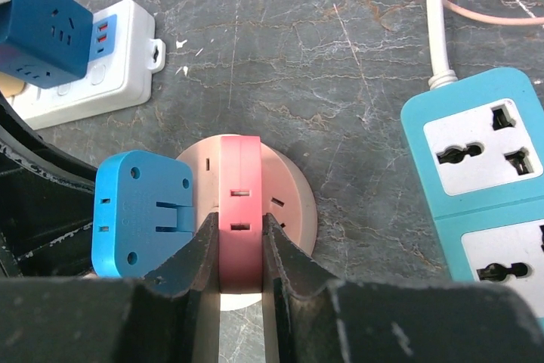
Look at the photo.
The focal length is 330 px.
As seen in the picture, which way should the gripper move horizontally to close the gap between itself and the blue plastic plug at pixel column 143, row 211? left
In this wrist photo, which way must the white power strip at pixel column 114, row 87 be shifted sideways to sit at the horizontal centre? right
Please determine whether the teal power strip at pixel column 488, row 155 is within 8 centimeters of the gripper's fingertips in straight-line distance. No.
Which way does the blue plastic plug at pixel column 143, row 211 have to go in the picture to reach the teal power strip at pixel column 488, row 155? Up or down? up
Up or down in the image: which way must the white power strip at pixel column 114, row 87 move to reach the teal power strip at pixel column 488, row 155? down
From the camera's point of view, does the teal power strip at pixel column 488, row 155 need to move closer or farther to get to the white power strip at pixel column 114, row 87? farther
